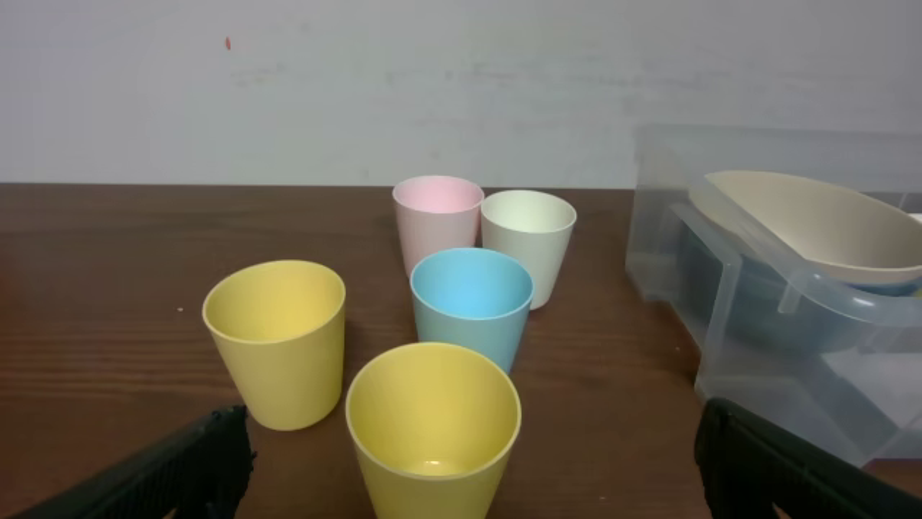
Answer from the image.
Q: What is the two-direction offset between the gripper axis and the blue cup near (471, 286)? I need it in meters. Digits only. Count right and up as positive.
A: [0.005, -0.085]
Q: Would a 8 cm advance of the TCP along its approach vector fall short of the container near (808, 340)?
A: Yes
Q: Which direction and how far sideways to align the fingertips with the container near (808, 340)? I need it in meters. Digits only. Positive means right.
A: 0.175
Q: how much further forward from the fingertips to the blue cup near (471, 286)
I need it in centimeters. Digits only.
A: 21.1
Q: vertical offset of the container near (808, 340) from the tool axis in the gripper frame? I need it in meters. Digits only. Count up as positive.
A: -0.068
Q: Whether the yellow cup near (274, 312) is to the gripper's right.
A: No
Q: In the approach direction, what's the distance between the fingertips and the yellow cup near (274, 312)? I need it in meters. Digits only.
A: 0.178
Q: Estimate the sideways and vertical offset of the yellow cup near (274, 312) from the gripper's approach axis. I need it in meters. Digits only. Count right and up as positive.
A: [-0.119, -0.086]
